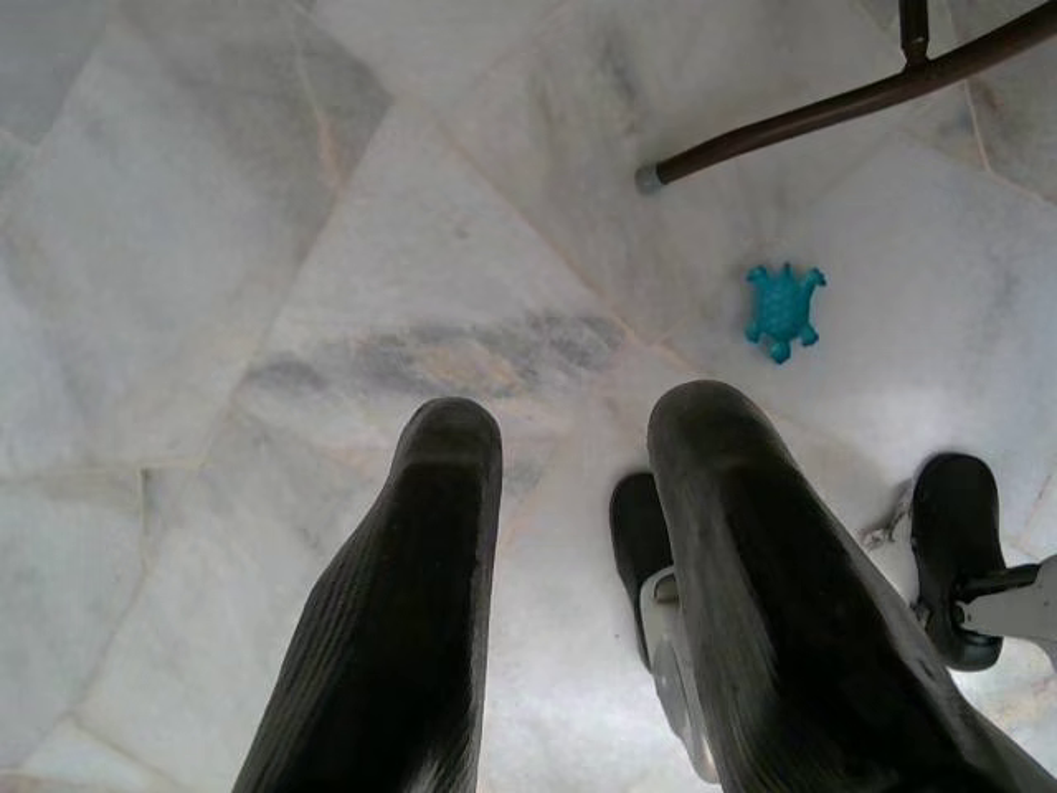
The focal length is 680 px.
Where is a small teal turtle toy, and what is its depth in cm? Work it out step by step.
Location: (782, 308)
Endpoints: (783, 361), (786, 265)
Apparent size = √((786 − 783)² + (361 − 265)²) = 96 px
Physical size ≈ 8.6 cm
Distance from the camera = focal length × physical size / apparent size = 680 × 8.6 / 96 = 60.9 cm
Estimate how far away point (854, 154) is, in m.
0.608
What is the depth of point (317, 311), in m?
0.653
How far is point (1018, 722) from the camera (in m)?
0.606
